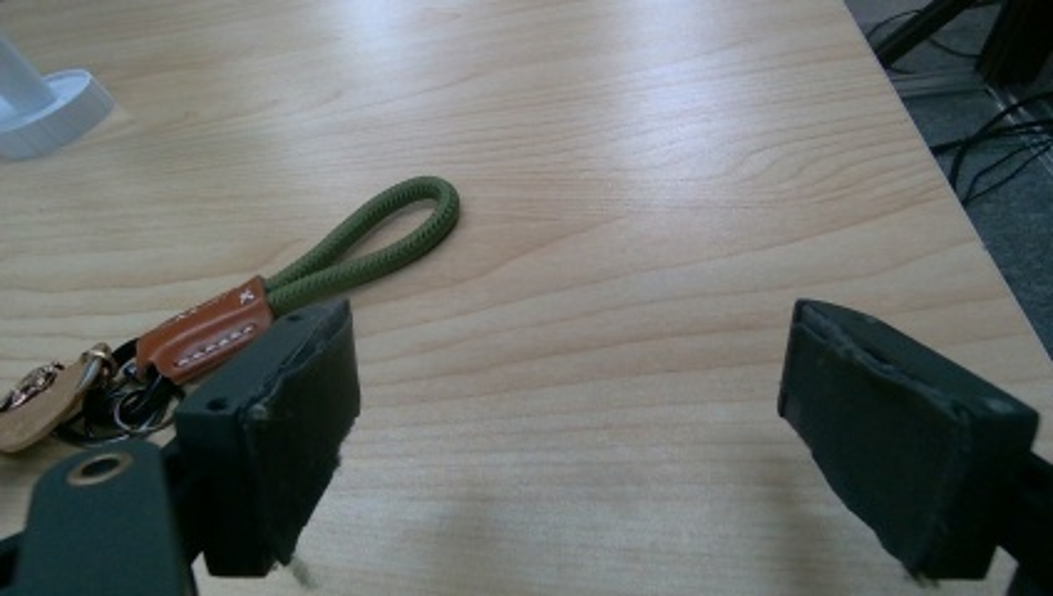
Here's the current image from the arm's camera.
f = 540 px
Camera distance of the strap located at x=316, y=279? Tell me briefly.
The distance between the lens and the strap located at x=316, y=279 is 6.3 in.
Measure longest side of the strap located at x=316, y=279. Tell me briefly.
Lengthwise, the strap located at x=316, y=279 comes in at around 2.5 in.
